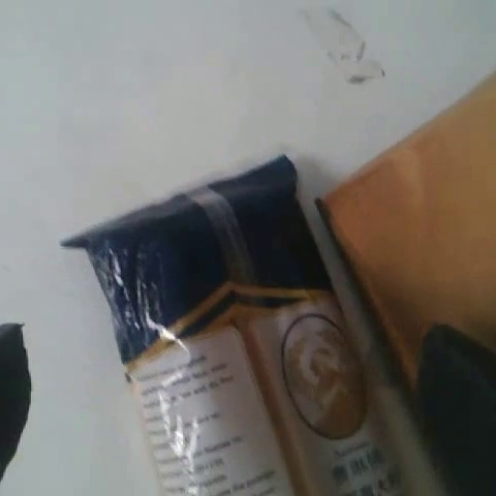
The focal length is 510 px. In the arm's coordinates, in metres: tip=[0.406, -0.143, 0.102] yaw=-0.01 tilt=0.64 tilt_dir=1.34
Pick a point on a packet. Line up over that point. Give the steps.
Packet: at (239, 357)
Spot straight below the gripper: (200, 361)
Gap right in the picture ≈ 0.013 m
Gap up in the picture ≈ 0.001 m
Picture right, in the arm's axes = (cos(yaw), sin(yaw)) = (cos(-0.01), sin(-0.01)) = (1.000, -0.010)
Picture up, in the arm's axes = (-sin(yaw), cos(yaw)) = (0.010, 1.000)
Move = gap right · picture right + gap up · picture up = 0.013 · (1.000, -0.010) + 0.001 · (0.010, 1.000) = (0.013, 0.001) m
Goal = tip + move = (0.406, -0.143) + (0.013, 0.001) = (0.419, -0.142) m
Distance to move = √(0.013² + 0.001²) = 0.013 m
Lined up before moving (within 0.02 m)? 0.013 < 0.02, so yes
